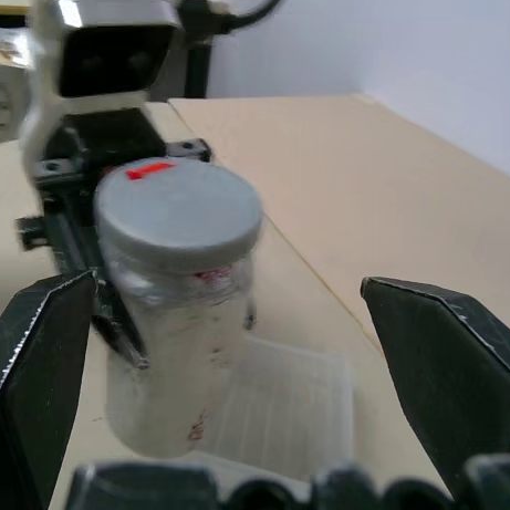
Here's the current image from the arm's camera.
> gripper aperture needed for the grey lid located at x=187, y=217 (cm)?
roughly 4.6 centimetres
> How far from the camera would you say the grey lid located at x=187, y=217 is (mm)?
120 millimetres, roughly.
